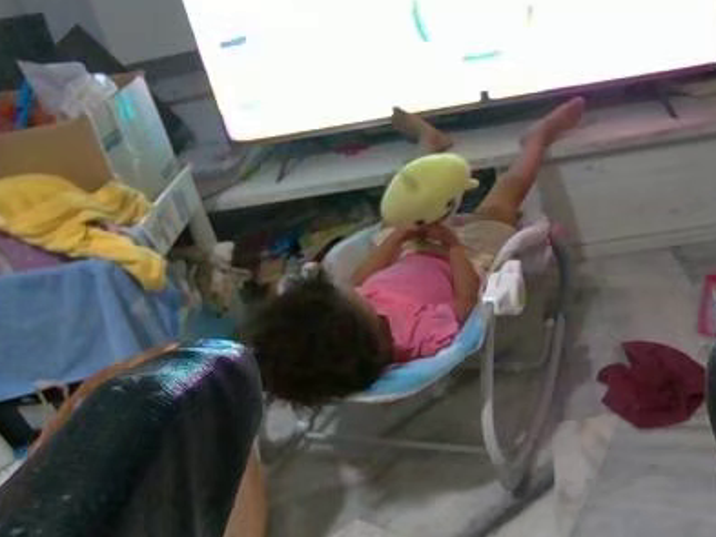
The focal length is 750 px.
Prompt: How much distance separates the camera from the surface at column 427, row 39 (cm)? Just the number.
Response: 164.5

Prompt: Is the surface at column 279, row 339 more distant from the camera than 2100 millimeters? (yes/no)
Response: no

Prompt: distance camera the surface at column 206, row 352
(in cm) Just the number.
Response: 9.4

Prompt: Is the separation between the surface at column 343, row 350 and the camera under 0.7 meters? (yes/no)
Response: no

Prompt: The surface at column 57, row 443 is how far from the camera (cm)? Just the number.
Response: 7.1

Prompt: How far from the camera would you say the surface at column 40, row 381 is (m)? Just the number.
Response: 1.355

